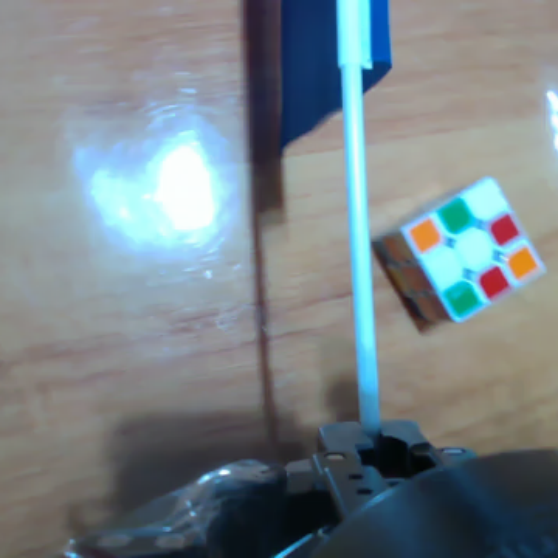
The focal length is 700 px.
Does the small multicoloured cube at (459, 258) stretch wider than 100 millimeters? No
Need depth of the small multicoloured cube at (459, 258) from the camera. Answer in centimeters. 34.4 centimeters
